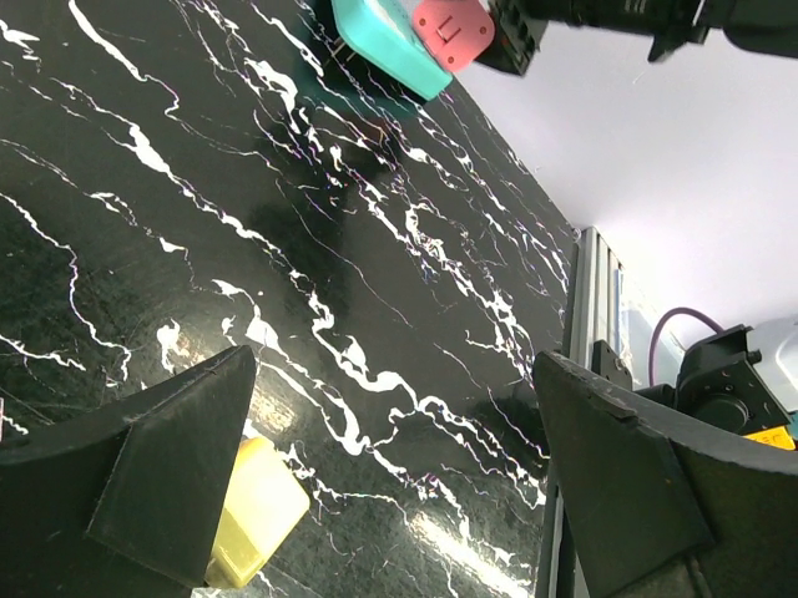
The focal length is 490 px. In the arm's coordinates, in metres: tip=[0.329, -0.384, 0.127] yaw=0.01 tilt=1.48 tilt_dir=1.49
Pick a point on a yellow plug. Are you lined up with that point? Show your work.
Yellow plug: pixel (256, 511)
Where the gripper would land, going straight down: (253, 434)
Offset right in the picture ≈ 0.007 m
Offset up in the picture ≈ -0.031 m
Picture right, in the arm's axes = (cos(yaw), sin(yaw)) = (cos(0.01), sin(0.01)) = (1.000, 0.010)
Picture up, in the arm's axes = (-sin(yaw), cos(yaw)) = (-0.010, 1.000)
Move = offset right · picture right + offset up · picture up = 0.007 · (1.000, 0.010) + (-0.031) · (-0.010, 1.000) = (0.007, -0.031) m
New position = tip + move = (0.329, -0.384) + (0.007, -0.031) = (0.336, -0.415) m
Distance to move = √(0.007² + (-0.031)²) = 0.032 m
Lined up (within 0.02 m)? 0.032 ≥ 0.02, so no
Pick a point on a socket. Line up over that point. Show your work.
Socket: pixel (380, 44)
Where the gripper would land, going straight down: (253, 434)
Offset right in the picture ≈ 0.040 m
Offset up in the picture ≈ 0.323 m
Picture right, in the arm's axes = (cos(yaw), sin(yaw)) = (cos(0.01), sin(0.01)) = (1.000, 0.010)
Picture up, in the arm's axes = (-sin(yaw), cos(yaw)) = (-0.010, 1.000)
Move = offset right · picture right + offset up · picture up = 0.040 · (1.000, 0.010) + 0.323 · (-0.010, 1.000) = (0.037, 0.323) m
New position = tip + move = (0.329, -0.384) + (0.037, 0.323) = (0.366, -0.061) m
Distance to move = √(0.037² + 0.323²) = 0.325 m
Lined up to begin with (within 0.02 m)? 0.325 ≥ 0.02, so no
